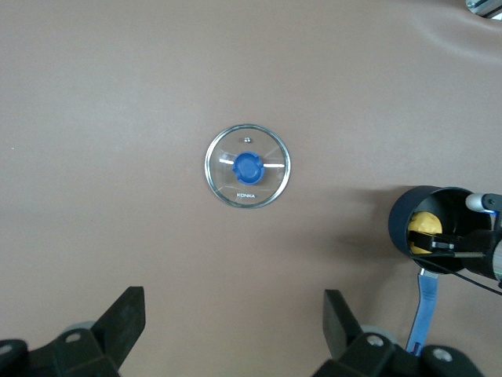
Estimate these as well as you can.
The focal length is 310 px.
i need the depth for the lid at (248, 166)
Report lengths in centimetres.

It's 56.6 centimetres away.

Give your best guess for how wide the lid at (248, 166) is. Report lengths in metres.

I'd say 0.173 metres.

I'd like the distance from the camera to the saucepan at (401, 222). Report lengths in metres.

It's 0.598 metres away.

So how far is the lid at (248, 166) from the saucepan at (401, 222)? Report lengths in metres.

~0.322 metres

